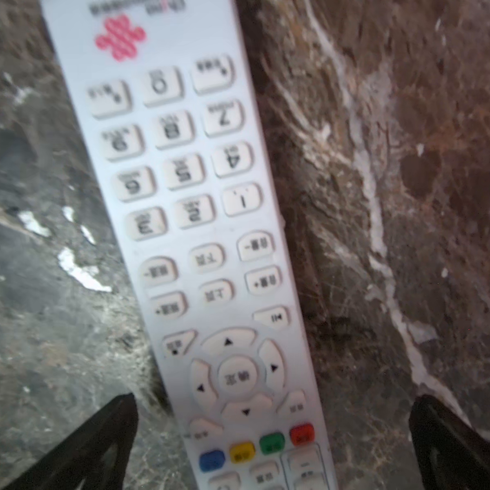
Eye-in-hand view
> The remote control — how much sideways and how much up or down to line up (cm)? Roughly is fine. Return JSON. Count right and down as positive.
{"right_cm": -3, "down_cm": -5}
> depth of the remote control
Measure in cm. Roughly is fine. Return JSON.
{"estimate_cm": 8}
